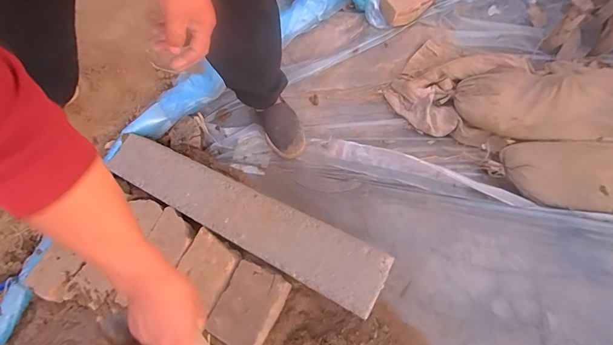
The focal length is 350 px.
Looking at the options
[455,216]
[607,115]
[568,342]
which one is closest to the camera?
[568,342]

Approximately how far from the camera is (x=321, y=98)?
1014 mm

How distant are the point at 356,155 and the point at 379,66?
12.21 inches

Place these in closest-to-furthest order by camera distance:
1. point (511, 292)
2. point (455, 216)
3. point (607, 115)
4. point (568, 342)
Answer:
1. point (568, 342)
2. point (511, 292)
3. point (455, 216)
4. point (607, 115)

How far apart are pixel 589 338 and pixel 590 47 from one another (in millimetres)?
843

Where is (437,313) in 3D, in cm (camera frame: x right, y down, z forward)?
(24.4, 26.3, 65.5)

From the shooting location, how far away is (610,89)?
885 millimetres

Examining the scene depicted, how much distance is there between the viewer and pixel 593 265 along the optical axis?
659 mm

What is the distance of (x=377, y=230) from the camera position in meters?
0.76

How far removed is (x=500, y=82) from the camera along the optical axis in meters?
0.93

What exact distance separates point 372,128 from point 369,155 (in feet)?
0.41

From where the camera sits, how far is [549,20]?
1.14 m

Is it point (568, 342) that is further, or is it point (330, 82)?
point (330, 82)

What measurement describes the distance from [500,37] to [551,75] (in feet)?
0.68

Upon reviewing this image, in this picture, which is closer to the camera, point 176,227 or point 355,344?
point 355,344

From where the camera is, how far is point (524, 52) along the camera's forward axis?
1.03 metres

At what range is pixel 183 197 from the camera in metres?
0.82

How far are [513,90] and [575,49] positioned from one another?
1.024ft

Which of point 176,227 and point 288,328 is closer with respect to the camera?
point 288,328

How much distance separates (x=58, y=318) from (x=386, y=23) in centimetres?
112.8

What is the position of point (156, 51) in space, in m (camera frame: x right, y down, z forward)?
(-0.428, -0.345, 1.005)

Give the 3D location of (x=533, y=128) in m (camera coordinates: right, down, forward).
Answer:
(0.552, -0.108, 0.857)

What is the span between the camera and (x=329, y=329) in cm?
66.7
